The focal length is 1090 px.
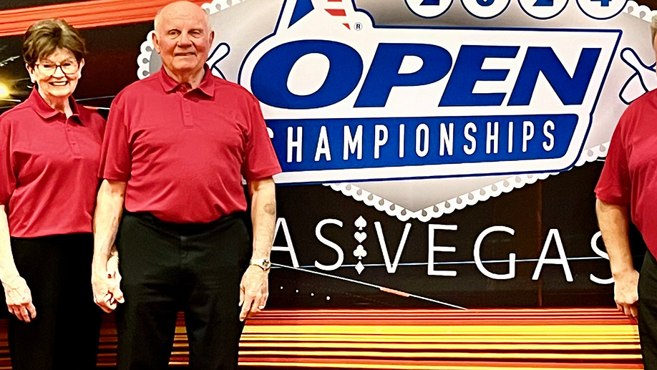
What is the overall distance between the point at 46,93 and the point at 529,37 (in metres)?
1.71

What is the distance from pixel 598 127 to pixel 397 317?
0.98 metres

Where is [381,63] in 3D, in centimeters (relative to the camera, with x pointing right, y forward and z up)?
(19, 401, 44)

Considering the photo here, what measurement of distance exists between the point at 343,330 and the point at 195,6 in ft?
4.24

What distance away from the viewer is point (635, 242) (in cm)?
376

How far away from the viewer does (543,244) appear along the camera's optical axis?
12.7 ft

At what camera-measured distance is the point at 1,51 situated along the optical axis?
420 cm

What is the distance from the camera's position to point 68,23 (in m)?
4.10

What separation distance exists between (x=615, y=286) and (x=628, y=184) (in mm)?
342

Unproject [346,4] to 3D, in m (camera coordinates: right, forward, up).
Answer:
(0.06, 4.04, 0.66)

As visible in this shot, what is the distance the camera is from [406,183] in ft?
13.1

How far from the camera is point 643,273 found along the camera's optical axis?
11.6 ft

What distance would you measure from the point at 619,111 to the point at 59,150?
1942 millimetres

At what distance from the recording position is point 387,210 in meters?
4.00

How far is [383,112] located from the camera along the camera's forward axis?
400 cm

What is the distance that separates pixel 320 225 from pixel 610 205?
1056 mm

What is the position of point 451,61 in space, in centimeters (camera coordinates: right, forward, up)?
(44, 396, 45)

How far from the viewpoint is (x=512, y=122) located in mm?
3909
